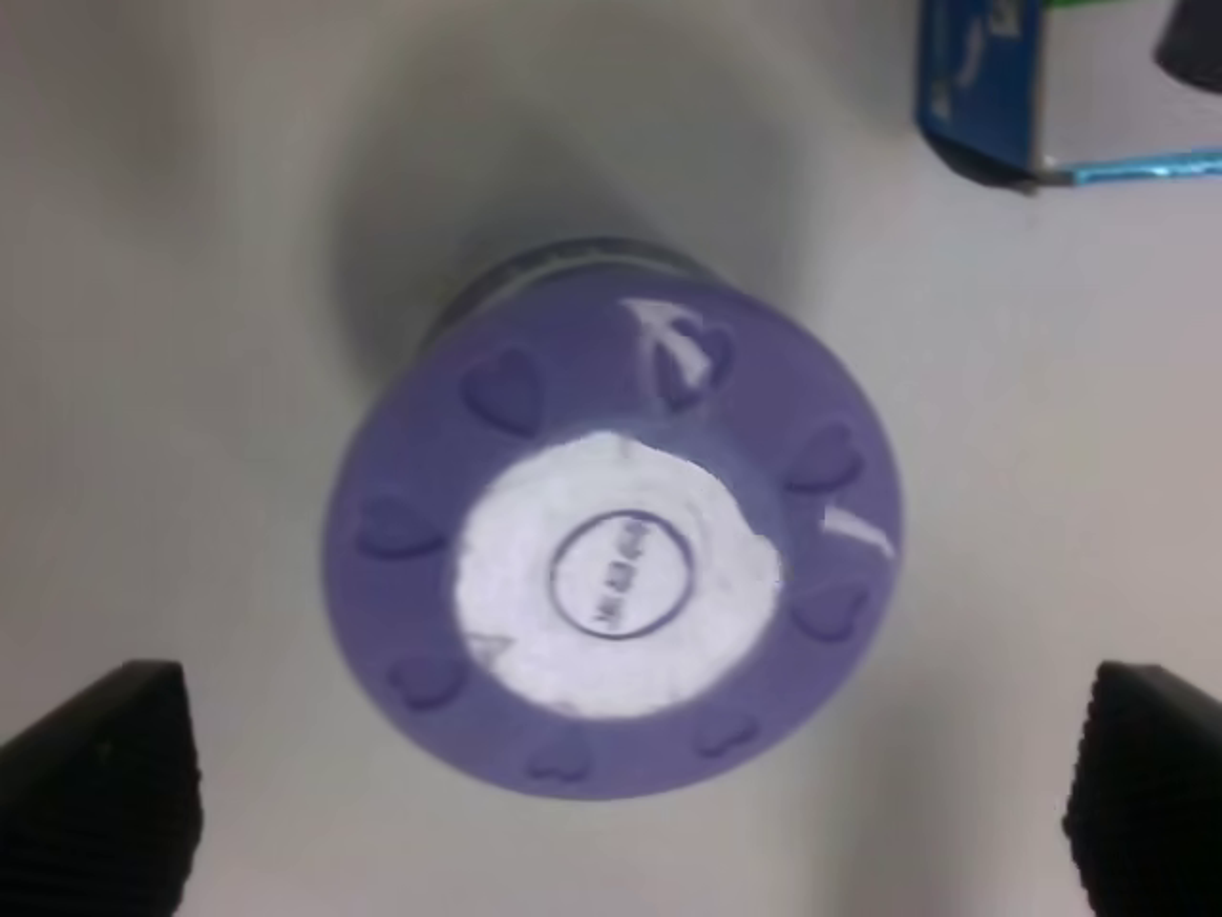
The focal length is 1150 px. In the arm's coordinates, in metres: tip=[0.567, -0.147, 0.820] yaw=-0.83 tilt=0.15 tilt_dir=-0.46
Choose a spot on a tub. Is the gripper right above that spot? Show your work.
Tub: pixel (615, 575)
Where the gripper would land: (611, 631)
Offset right in the image ≈ 0.000 m
Offset up in the image ≈ 0.008 m
Image right, in the arm's axes = (cos(yaw), sin(yaw)) = (cos(-0.83), sin(-0.83)) = (0.675, -0.738)
Image up, in the arm's axes = (-sin(yaw), cos(yaw)) = (0.738, 0.675)
Move = offset right · image right + offset up · image up = 0.000 · (0.675, -0.738) + 0.008 · (0.738, 0.675) = (0.006, 0.005) m
New position = tip + move = (0.567, -0.147) + (0.006, 0.005) = (0.573, -0.142) m
Distance to move = √(0.006² + 0.005²) = 0.008 m
Lined up (within 0.02 m)? 0.008 < 0.02, so yes
